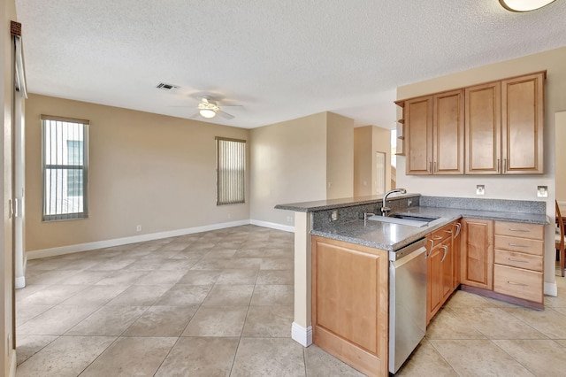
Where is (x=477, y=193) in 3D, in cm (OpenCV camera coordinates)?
(256, 6, 327)

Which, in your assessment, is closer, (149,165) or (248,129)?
(149,165)

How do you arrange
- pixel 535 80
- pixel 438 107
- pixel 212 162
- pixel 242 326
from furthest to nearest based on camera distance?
pixel 212 162, pixel 438 107, pixel 535 80, pixel 242 326

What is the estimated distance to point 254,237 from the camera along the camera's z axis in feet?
18.5

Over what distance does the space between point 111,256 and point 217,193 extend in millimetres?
2810

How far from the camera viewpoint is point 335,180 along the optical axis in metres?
5.70

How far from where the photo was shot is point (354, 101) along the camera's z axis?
15.3 ft

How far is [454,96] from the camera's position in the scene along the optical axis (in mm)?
3252

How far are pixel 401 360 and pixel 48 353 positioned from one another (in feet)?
8.58

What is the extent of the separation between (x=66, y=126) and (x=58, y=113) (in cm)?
22

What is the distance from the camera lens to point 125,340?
207 centimetres

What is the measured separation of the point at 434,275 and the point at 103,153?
567cm

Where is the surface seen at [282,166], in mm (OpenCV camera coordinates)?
(-11, -558, 6391)

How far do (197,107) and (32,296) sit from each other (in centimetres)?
353

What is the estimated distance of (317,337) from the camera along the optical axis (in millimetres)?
1987

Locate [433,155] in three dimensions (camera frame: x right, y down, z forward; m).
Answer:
(2.08, -0.46, 3.42)

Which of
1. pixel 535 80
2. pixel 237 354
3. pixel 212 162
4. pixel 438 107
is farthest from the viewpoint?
pixel 212 162

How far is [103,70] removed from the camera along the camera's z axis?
10.8 feet

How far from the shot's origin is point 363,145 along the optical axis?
733cm

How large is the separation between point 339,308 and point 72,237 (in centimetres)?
501

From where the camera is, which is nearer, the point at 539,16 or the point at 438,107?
the point at 539,16

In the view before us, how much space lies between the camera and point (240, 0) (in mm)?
2023

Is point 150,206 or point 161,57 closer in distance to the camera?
point 161,57
